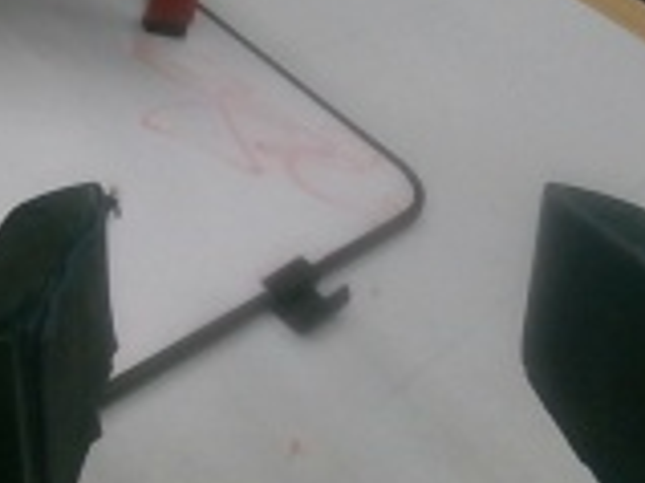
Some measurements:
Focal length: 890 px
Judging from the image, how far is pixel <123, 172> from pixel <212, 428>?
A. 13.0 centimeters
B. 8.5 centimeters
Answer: B.
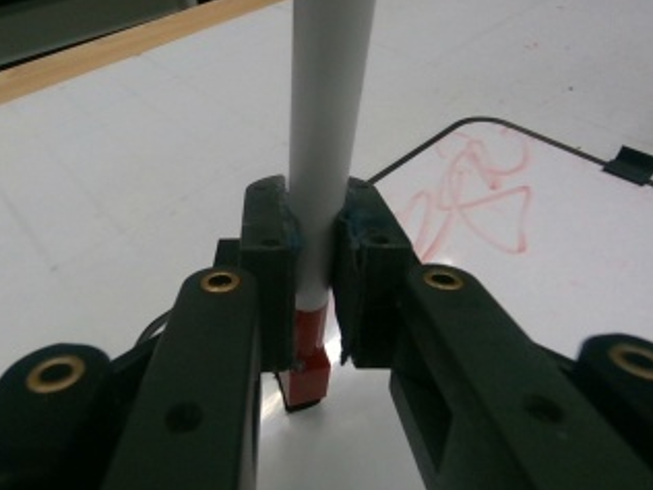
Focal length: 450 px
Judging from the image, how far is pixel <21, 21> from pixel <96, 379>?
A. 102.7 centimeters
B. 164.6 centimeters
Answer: B.
